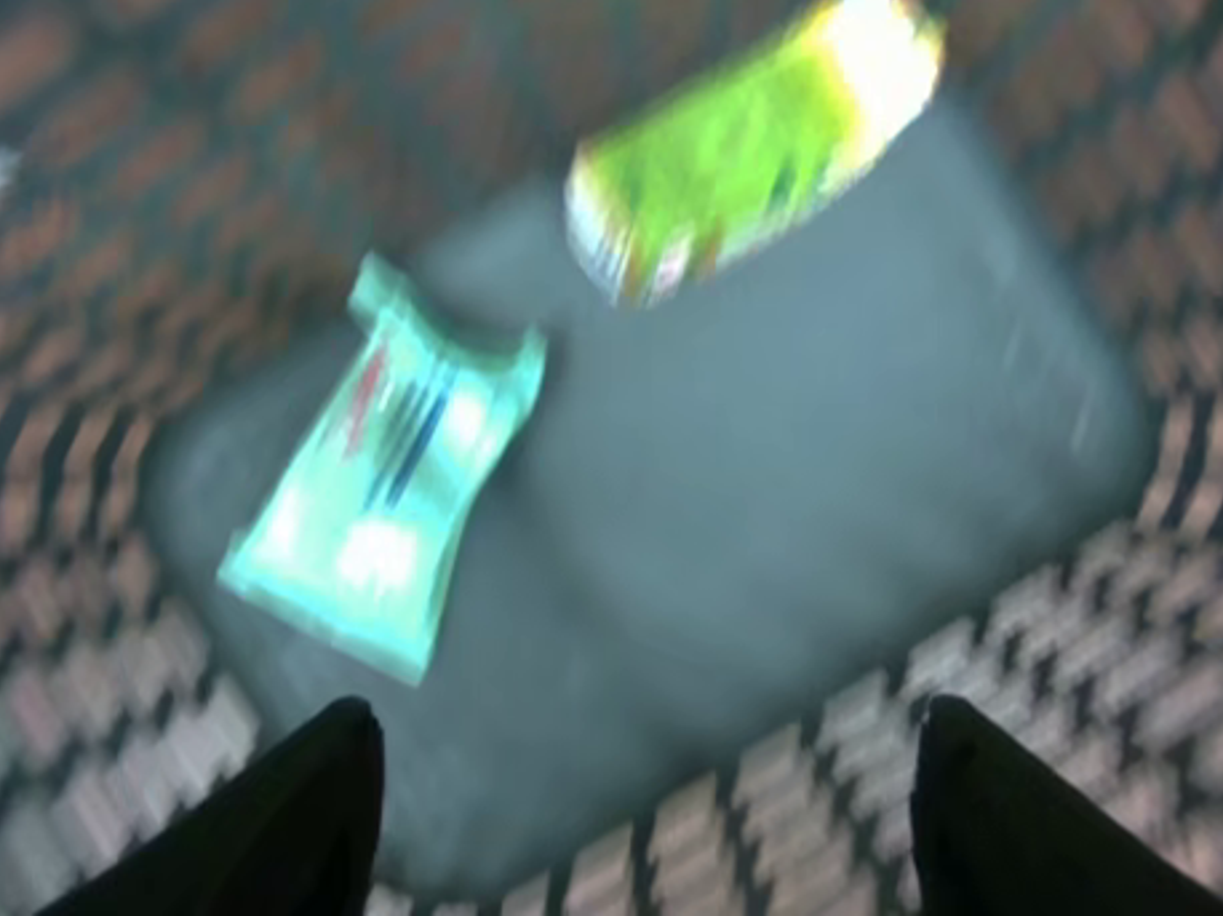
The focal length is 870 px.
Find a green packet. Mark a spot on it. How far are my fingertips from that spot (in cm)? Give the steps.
Where the fingertips would meet: at (625, 742), depth: about 9.5 cm
Green packet: at (348, 546), depth: about 31.9 cm
Forward = object depth - fingertip depth = 31.9 - 9.5 = 22.4 cm
Right of the fingertips: about -10.4 cm
Down from the fingertips: about 0.7 cm
Straight-line distance = sqrt(forward^2 + right^2 + down^2) = sqrt(22.4^2 + (-10.4)^2 + 0.7^2) = 24.7 cm
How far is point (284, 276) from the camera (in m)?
0.286
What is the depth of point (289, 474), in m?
0.321
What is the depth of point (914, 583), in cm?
33.2
